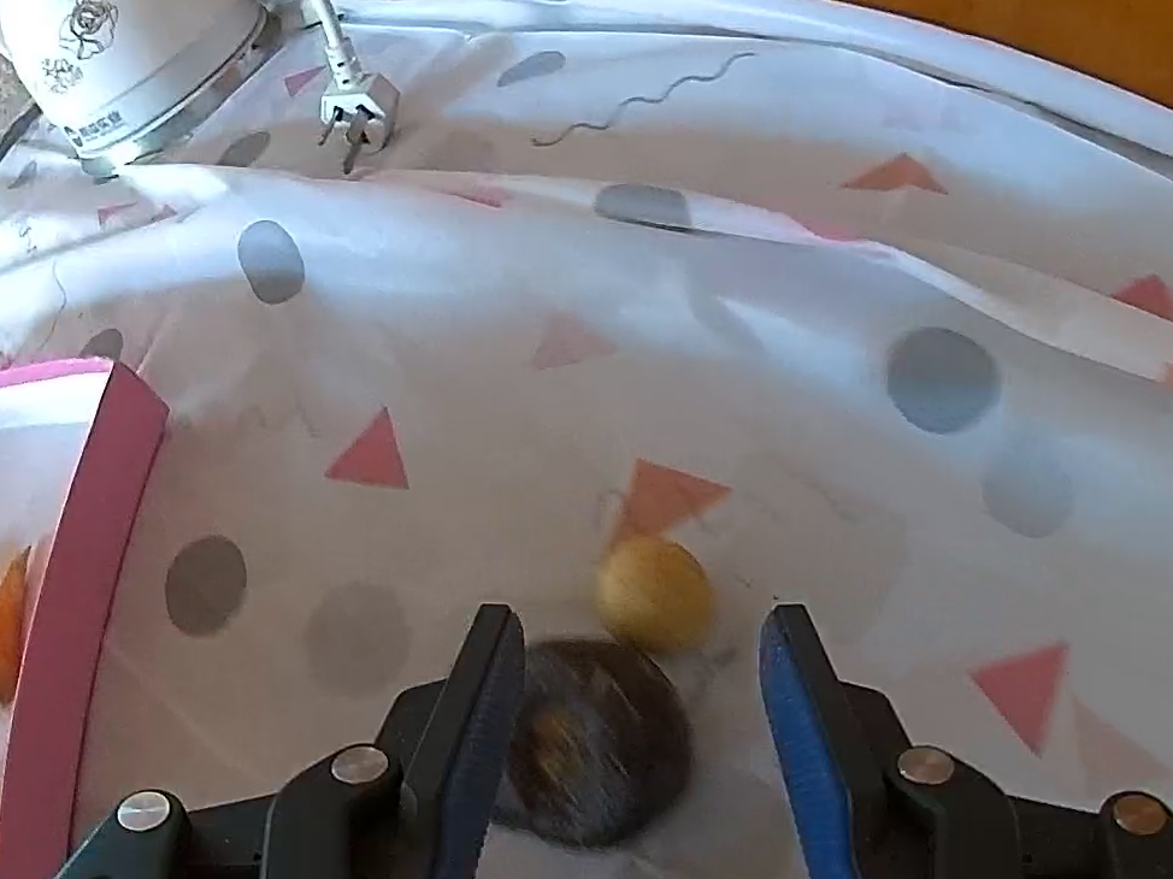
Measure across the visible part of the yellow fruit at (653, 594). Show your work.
Actual span ≈ 2.6 cm
Edges: (595, 594), (714, 594)
Span in pixels = 714 − 595 = 119 px
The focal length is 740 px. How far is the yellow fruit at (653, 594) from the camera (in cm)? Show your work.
Distance = focal length × actual span / span in pixels = 740 × 2.6 / 119 = 16.2 cm
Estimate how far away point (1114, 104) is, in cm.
20.9
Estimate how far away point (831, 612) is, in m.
0.169
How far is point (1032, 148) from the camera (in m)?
0.212
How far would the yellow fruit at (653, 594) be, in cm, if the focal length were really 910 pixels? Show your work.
Distance = focal length × actual span / span in pixels = 910 × 2.6 / 119 = 19.9 cm
